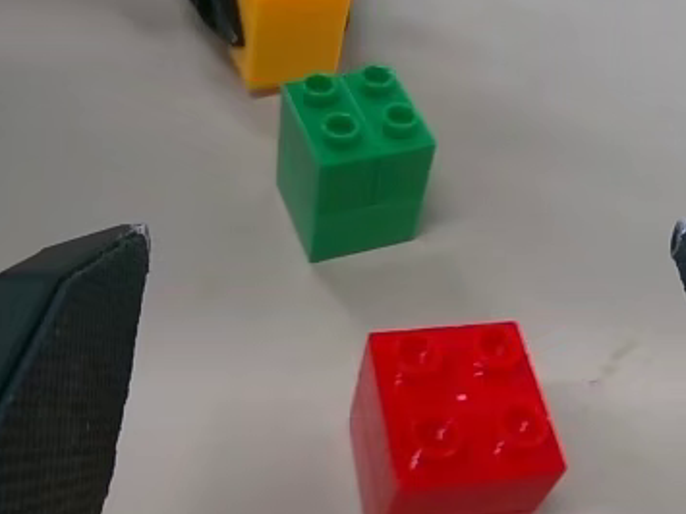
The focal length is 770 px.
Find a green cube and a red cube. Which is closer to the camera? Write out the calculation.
Green cube: pixel (356, 149), depth ≈ 17.5 cm
Red cube: pixel (458, 458), depth ≈ 12.5 cm
Depths: 12.5 < 17.5
Answer: red cube
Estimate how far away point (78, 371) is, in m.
0.076
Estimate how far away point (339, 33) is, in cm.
23.0
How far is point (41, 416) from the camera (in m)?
0.067
